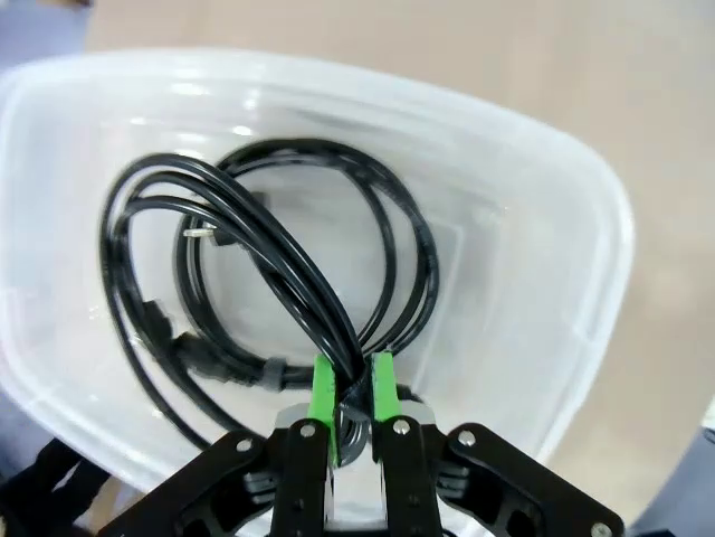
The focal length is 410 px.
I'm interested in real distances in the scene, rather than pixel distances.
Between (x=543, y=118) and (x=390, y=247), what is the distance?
0.123m

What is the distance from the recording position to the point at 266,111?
23.6cm

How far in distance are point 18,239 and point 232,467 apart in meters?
0.231

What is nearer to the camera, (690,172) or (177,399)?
(690,172)

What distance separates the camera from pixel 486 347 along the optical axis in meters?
0.253

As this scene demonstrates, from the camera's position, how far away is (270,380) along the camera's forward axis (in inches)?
9.46

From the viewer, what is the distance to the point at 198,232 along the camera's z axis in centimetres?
24.0

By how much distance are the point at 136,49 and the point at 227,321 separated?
22.0cm

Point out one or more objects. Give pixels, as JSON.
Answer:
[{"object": "coiled cable", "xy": [280, 272]}]

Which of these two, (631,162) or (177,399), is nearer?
(631,162)

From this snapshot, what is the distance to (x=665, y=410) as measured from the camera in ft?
0.785

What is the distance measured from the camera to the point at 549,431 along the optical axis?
5.58 inches

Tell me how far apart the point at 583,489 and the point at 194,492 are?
1.049 ft

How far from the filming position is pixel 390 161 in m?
0.227

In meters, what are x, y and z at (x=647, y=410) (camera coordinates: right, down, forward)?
(0.224, 0.102, 0.242)

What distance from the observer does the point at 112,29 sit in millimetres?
242

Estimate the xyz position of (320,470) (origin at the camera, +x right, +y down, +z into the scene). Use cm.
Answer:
(-0.8, 4.6, 8.9)
